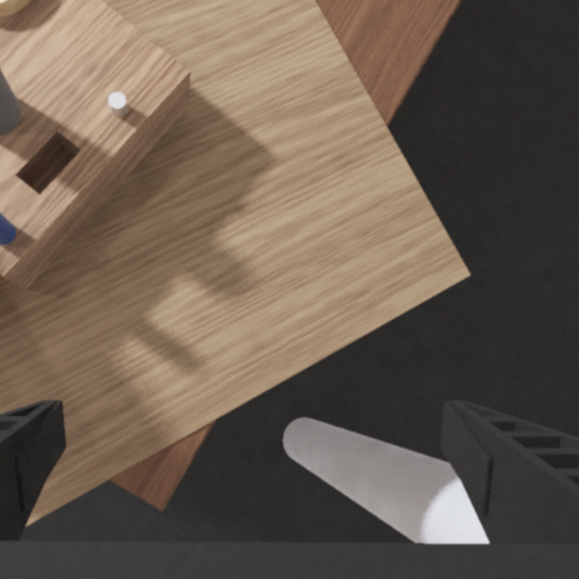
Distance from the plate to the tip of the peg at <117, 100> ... 12mm
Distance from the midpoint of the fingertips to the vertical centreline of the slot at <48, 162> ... 162mm
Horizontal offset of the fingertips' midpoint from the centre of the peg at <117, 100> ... 177mm
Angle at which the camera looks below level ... 75°
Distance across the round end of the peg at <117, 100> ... 10mm
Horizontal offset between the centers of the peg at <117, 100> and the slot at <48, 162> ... 53mm
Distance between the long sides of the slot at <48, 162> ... 18mm
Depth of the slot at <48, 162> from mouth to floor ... 28mm
